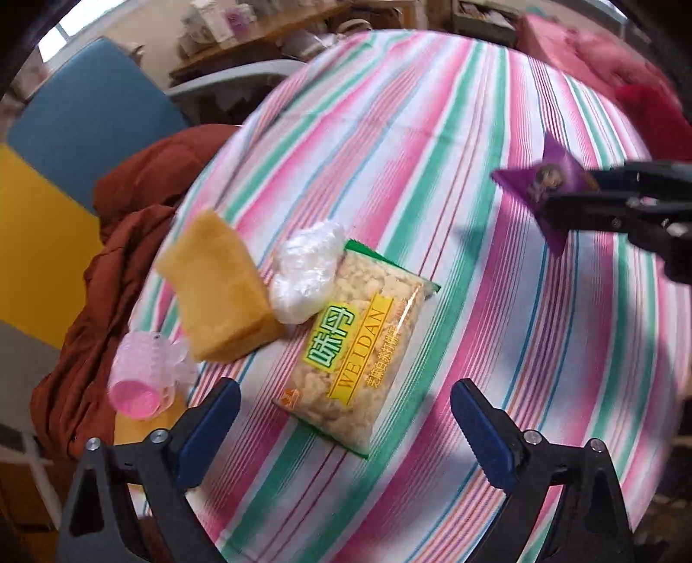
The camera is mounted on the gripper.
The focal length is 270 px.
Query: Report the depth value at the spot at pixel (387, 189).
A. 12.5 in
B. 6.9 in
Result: B
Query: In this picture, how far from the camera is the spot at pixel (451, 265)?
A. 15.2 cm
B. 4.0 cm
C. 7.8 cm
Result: A
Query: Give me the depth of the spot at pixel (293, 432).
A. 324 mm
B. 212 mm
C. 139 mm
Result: C
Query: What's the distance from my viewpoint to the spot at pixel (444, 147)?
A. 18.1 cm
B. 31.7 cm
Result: A
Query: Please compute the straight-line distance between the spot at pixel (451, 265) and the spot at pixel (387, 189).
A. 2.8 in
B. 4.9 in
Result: A
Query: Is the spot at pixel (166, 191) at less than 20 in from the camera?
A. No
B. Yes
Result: B
